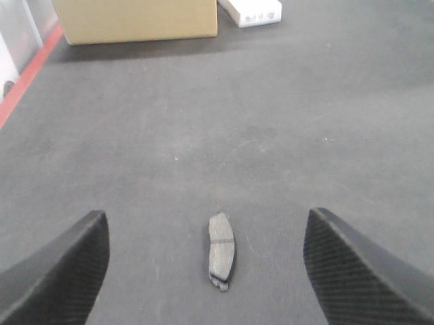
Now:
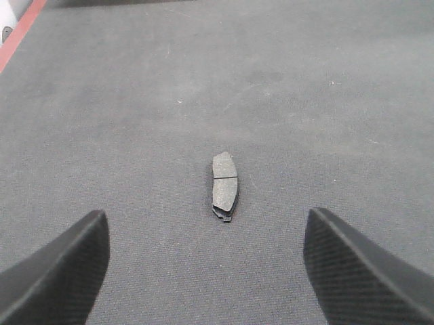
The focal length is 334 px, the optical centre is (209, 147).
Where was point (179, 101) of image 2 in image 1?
[175, 158]
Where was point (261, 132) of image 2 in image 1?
[257, 190]
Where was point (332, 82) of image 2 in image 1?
[325, 138]
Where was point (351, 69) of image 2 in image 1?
[343, 124]
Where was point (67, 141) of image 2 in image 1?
[63, 201]
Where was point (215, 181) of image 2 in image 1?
[211, 245]
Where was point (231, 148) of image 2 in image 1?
[228, 208]
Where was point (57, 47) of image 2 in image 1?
[57, 102]
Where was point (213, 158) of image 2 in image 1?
[210, 220]
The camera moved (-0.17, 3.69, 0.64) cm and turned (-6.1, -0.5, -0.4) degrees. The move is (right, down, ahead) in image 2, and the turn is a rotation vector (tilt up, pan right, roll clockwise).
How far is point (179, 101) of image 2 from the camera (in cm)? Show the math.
In image 1: (175, 158)
Lens distortion: small
Without the rotation = (175, 158) rotated by (6.1, 0.5, 0.4) degrees = (178, 122)
Parallax in y = 122 - 101 = 21 px
Pixels from centre = 122 - 147 = -25 px
Depth = (focal length · move down - pixels from centre · move ahead) / parallax = (334 · 3.69 - (-25) · 0.64) / 21 = (1232.46 - (-16)) / 21 = 1248.46 / 21 = 59.5 cm
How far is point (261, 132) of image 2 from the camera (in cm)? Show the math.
In image 1: (257, 190)
Lens distortion: small
Without the rotation = (257, 190) rotated by (6.1, 0.5, 0.4) degrees = (259, 155)
Parallax in y = 155 - 132 = 23 px
Pixels from centre = 155 - 147 = 8 px
Depth = (focal length · move down - pixels from centre · move ahead) / parallax = (334 · 3.69 - 8 · 0.64) / 23 = (1232.46 - 5.12) / 23 = 1227.34 / 23 = 53.4 cm
